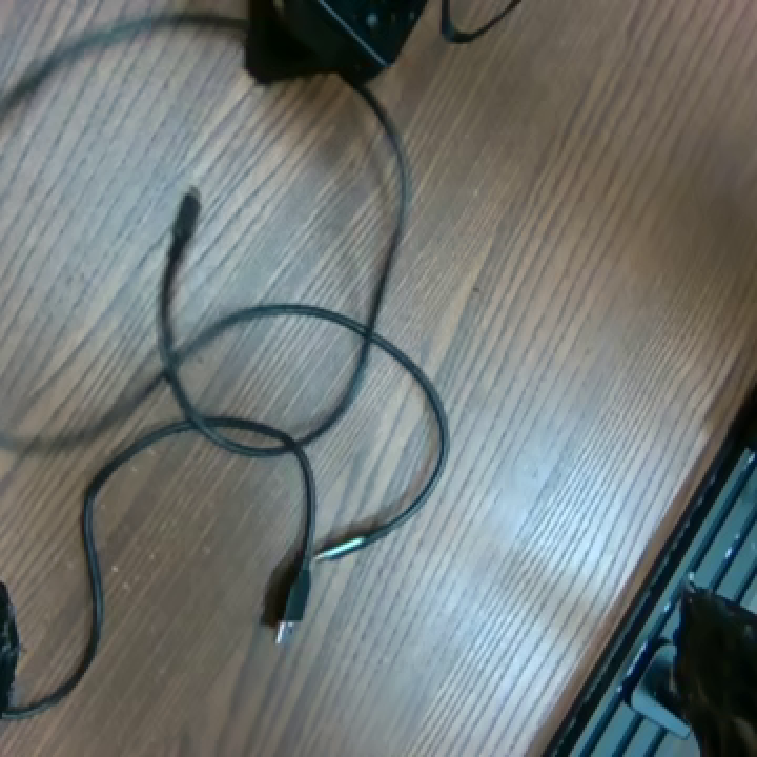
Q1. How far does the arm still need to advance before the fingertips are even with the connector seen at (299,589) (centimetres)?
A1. About 21.3 cm.

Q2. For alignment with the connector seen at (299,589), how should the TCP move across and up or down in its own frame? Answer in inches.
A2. Left 1.2 in, then down 7.7 in.

